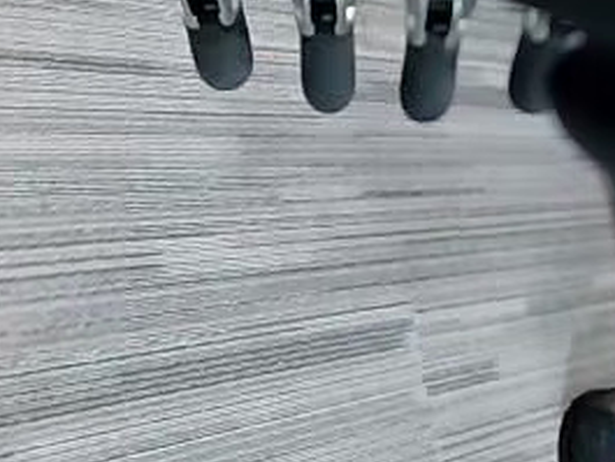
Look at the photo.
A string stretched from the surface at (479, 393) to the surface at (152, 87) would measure 18 inches.
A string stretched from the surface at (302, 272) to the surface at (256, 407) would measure 5 inches.
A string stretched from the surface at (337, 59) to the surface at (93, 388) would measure 19 inches.
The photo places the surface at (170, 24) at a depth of 27 inches.
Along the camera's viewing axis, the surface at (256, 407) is 27 inches out.
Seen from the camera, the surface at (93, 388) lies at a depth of 24 inches.
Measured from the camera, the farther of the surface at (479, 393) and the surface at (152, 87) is the surface at (479, 393).
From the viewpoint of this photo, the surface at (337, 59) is 8 inches away.
